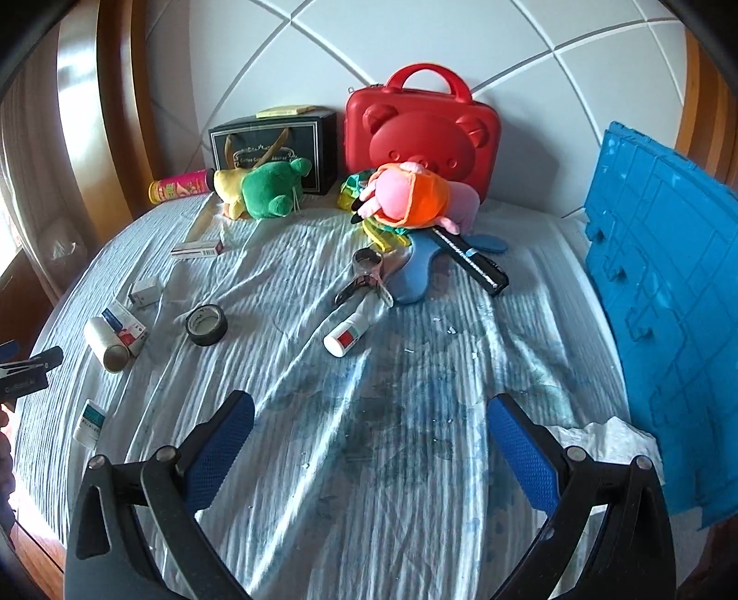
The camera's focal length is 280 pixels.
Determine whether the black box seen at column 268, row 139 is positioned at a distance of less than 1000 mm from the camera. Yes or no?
yes
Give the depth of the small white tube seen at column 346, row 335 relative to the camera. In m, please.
0.292 m
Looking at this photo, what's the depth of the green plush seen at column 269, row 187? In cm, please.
42.9 cm
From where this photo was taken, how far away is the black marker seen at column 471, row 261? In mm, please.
374 mm
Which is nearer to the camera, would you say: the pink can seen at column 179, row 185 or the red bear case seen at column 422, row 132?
the red bear case
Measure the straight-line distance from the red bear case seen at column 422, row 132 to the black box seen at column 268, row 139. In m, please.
0.303 m
